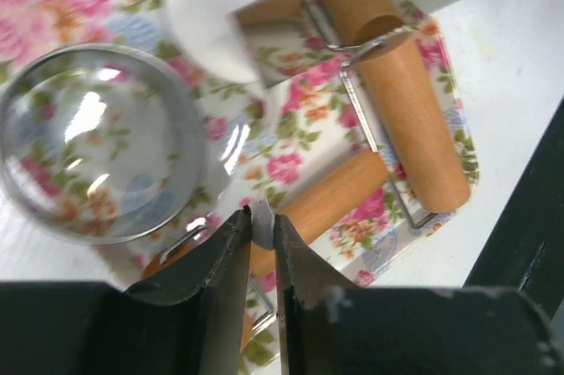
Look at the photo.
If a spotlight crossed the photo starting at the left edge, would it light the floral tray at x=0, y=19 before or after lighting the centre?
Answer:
before
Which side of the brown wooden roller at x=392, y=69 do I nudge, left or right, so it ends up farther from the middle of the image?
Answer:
left
